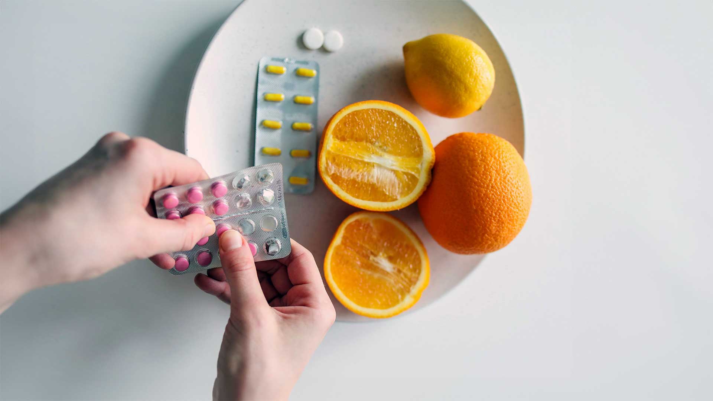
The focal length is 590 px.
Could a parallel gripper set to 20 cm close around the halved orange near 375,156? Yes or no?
yes
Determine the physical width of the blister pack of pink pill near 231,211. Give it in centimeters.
5.6 cm
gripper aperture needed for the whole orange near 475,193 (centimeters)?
8.3 cm
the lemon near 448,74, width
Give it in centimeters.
5.9 cm
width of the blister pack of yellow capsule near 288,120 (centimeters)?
4.6 cm
